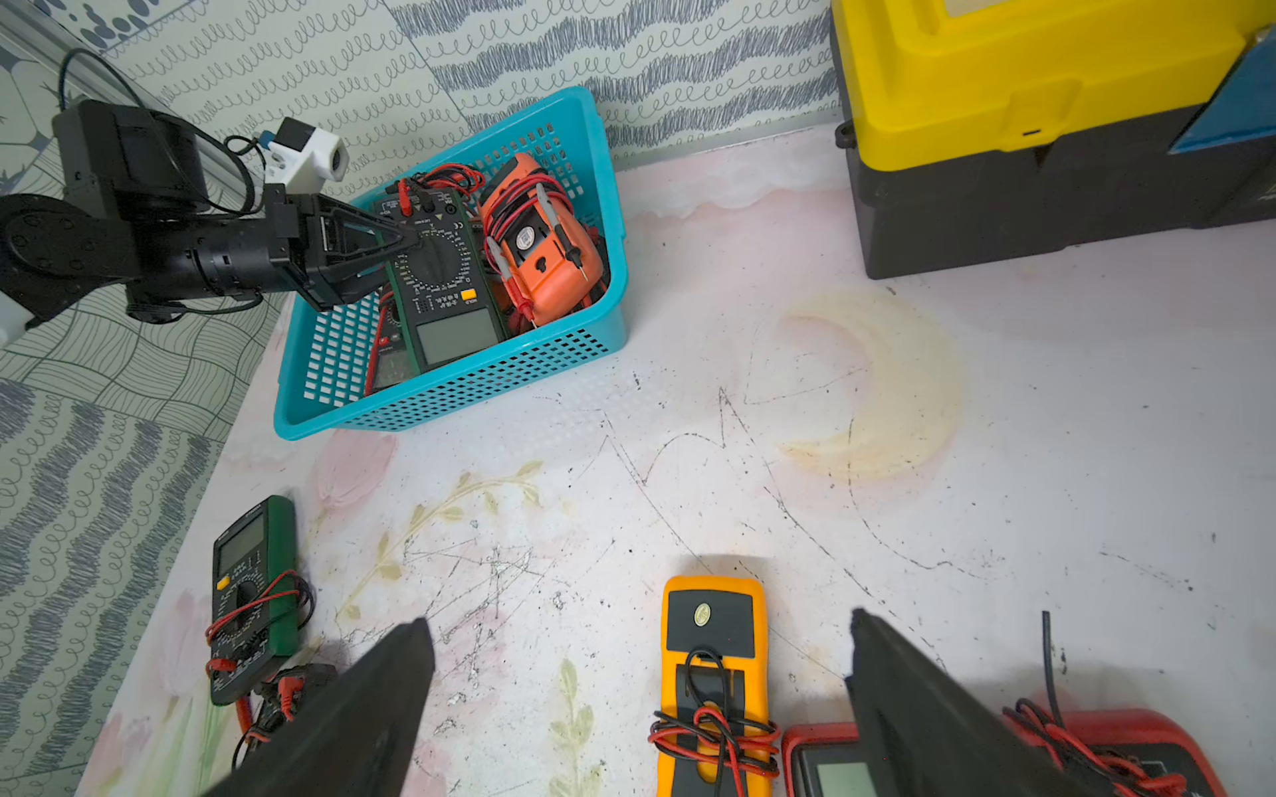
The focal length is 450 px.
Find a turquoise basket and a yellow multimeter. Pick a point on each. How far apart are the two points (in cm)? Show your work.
Turquoise basket: at (555, 131), depth ≈ 45.9 cm
Yellow multimeter: at (715, 607), depth ≈ 29.2 cm
Offset in the image plane ≈ 40.2 cm
Depth offset = 45.9 − 29.2 = 16.7 cm
Total distance = √(offset in the image plane² + depth offset²) = √(40.2² + 16.7²) = 43.5 cm
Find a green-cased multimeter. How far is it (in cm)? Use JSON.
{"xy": [254, 552], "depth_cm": 46.0}
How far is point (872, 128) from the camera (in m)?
0.24
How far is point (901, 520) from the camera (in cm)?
30.3
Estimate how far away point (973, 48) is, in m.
0.21
